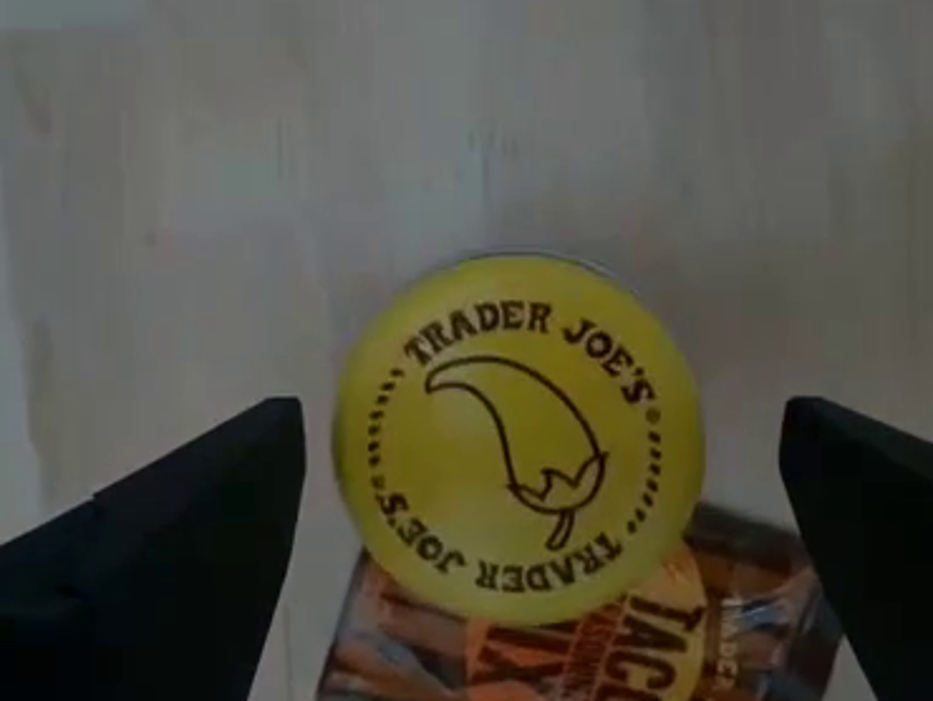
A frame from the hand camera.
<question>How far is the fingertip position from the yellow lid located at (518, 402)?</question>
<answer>approximately 0.9 cm</answer>
